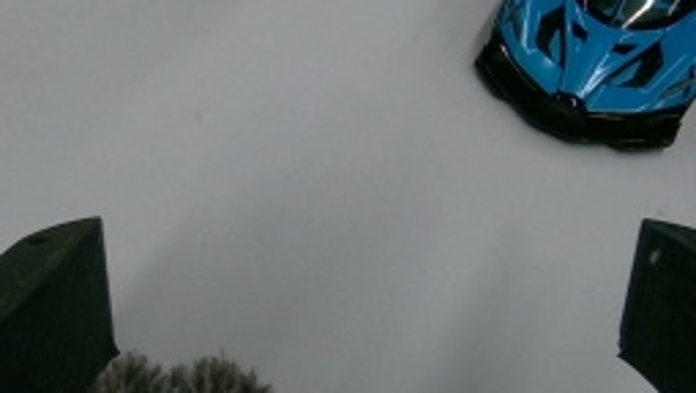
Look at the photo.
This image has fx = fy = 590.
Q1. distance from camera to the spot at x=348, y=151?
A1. ~193 mm

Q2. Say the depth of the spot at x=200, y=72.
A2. ~210 mm

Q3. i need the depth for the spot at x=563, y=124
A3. ~194 mm

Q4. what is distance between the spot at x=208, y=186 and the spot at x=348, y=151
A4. ~46 mm

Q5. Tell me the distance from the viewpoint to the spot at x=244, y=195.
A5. ~183 mm

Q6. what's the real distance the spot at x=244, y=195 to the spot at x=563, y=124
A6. ~104 mm

